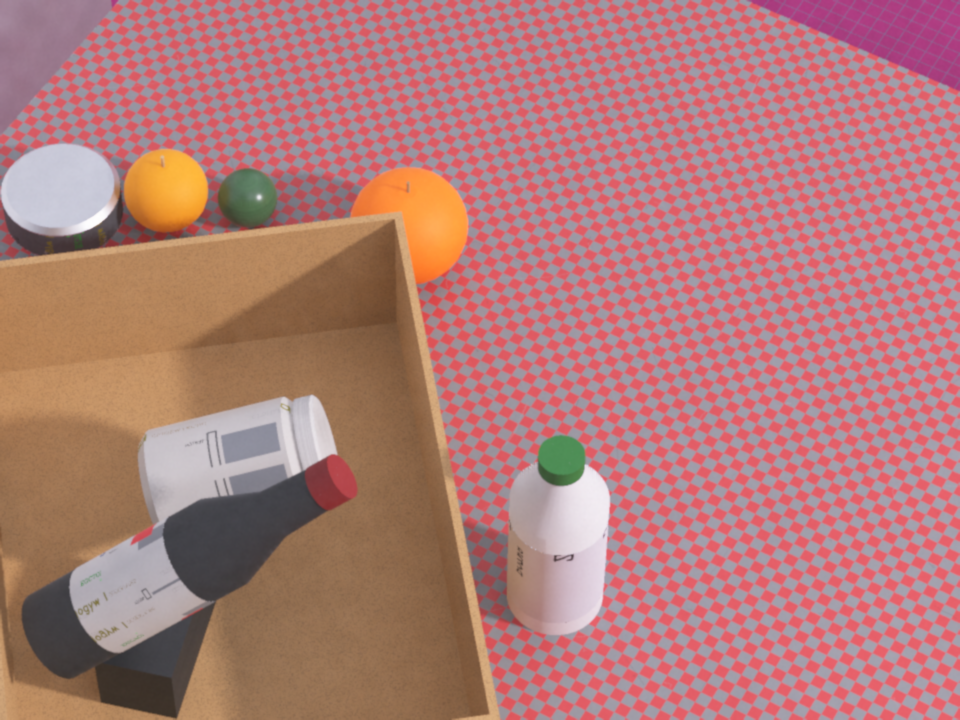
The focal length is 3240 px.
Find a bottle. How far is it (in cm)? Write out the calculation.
Position in the image: (557, 540)
Opposite edges: (508, 533), (606, 536)
Span in pixels = √((606 − 508)² + (536 − 533)²) = 98 px
Real span ≈ 6.3 cm
Distance = focal length × real span / span in pixels = 3240 × 6.3 / 98 = 208.3 cm
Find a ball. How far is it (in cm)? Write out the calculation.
Position in the image: (247, 197)
Opposite edges: (218, 198), (276, 198)
Span in pixels = 276 − 218 = 58 px
Real span ≈ 4.1 cm
Distance = focal length × real span / span in pixels = 3240 × 4.1 / 58 = 229.0 cm
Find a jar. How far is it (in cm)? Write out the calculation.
Position in the image: (231, 452)
Opposite edges: (141, 480), (327, 421)
Span in pixels = √((327 − 141)² + (480 − 421)²) = 195 px
Real span ≈ 12.7 cm
Distance = focal length × real span / span in pixels = 3240 × 12.7 / 195 = 211.0 cm
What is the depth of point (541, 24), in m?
2.454
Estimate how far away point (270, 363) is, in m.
2.261
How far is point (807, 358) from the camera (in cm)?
227.1
